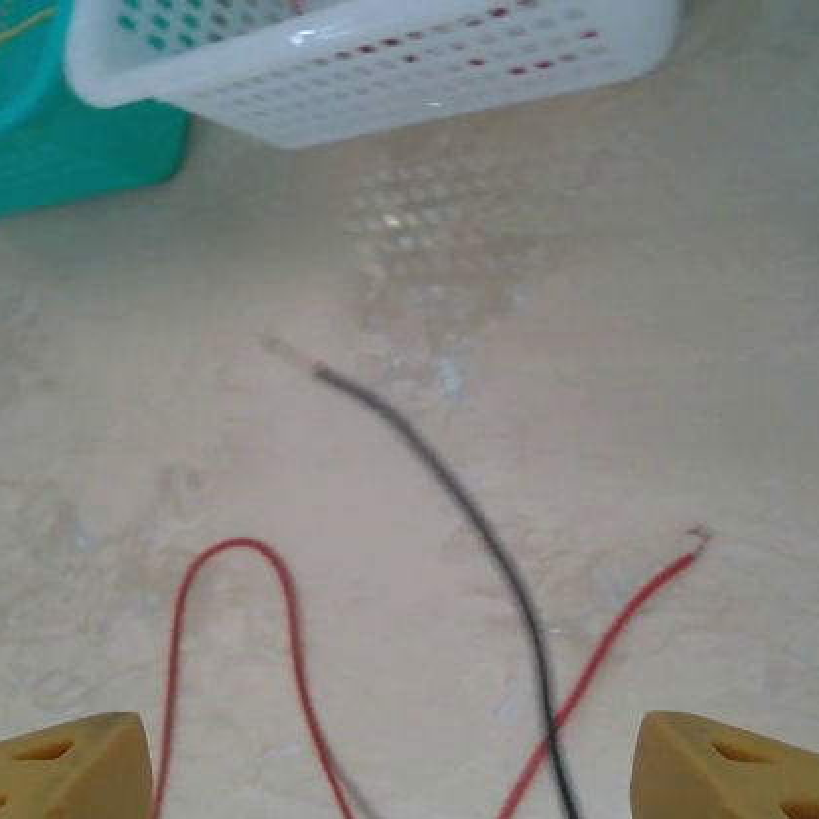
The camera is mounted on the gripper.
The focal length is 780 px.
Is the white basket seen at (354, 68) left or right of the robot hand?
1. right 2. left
2
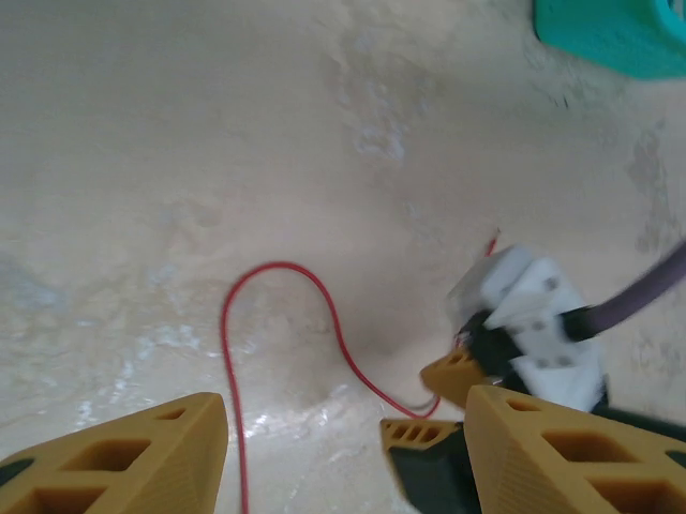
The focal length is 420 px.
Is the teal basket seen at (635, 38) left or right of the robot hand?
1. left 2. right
2
